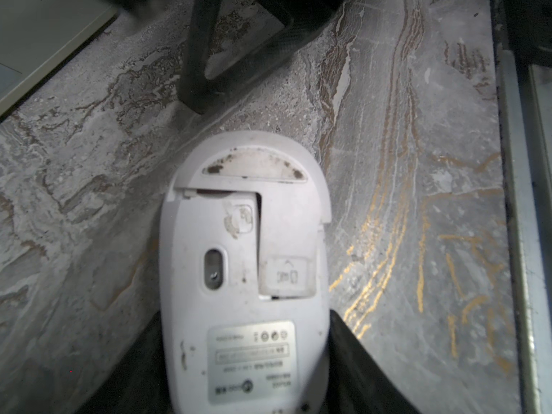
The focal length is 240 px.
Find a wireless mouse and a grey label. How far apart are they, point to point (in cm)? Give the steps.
Wireless mouse: pixel (245, 215), depth ≈ 8.1 cm
Grey label: pixel (252, 353), depth ≈ 7.3 cm
Offset across the image ≈ 3.9 cm
Depth offset = 8.1 - 7.3 = 0.8 cm
Total distance = √(offset across the image² + depth offset²) = √(3.9² + 0.8²) = 4.0 cm
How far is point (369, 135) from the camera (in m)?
0.140
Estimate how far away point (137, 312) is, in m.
0.102
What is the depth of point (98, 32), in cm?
17.6
